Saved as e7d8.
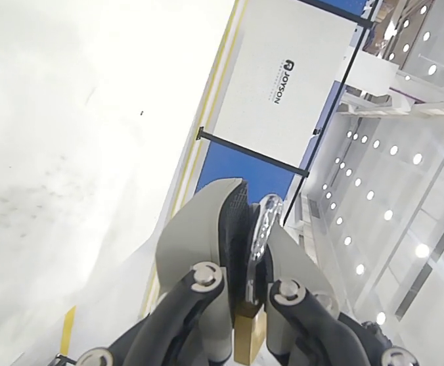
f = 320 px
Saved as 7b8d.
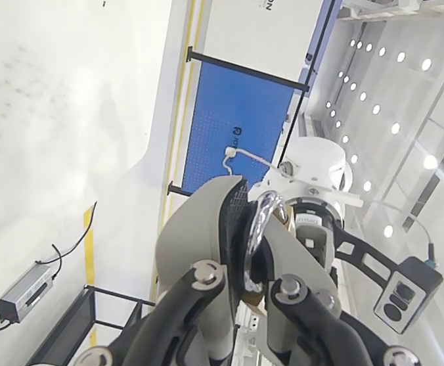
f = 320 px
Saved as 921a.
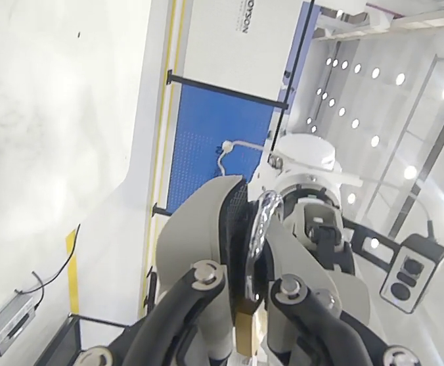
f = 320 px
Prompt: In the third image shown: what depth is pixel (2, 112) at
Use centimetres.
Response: 30.2 centimetres

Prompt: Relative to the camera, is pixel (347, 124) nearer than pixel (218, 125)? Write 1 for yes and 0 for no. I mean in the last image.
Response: 0

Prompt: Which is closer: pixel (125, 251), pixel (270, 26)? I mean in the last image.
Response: pixel (270, 26)

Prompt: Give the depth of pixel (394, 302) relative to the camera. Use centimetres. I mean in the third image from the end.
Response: 865.0 centimetres

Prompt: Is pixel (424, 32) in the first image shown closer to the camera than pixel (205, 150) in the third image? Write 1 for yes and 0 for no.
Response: 0

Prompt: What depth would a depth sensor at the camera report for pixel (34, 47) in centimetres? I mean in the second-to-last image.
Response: 29.4 centimetres

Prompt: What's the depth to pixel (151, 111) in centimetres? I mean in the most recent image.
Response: 312.6 centimetres

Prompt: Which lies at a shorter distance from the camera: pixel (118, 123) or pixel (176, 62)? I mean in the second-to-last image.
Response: pixel (118, 123)

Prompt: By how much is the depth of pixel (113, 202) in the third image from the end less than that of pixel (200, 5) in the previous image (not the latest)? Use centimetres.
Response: 256.1 centimetres

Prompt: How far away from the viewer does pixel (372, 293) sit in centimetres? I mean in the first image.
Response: 931.6 centimetres

